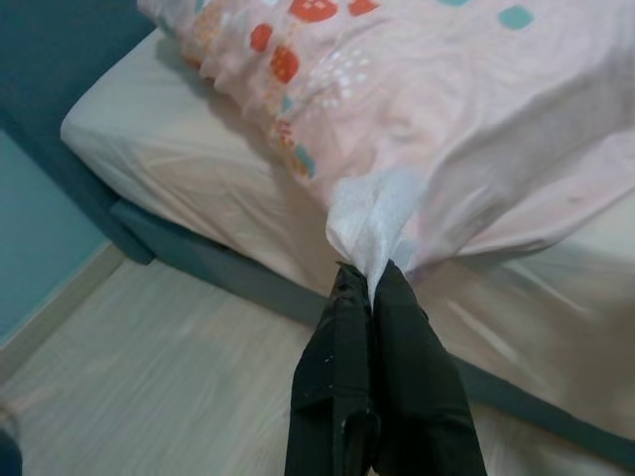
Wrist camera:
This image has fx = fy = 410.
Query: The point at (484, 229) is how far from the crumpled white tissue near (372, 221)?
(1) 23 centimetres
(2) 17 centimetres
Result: 1
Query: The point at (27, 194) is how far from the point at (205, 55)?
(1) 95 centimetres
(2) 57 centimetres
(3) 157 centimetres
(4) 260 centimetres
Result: 2
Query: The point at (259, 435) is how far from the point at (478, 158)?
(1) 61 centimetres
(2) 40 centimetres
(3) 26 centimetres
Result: 1
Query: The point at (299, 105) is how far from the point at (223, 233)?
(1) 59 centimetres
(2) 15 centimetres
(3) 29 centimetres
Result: 3
